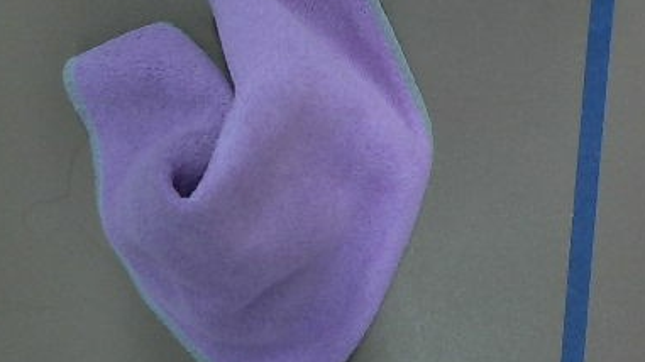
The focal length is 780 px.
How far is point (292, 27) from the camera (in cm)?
29.9
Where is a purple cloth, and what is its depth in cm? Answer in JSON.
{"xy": [258, 200], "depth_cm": 28.0}
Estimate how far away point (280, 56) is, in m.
0.28
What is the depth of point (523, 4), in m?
0.34
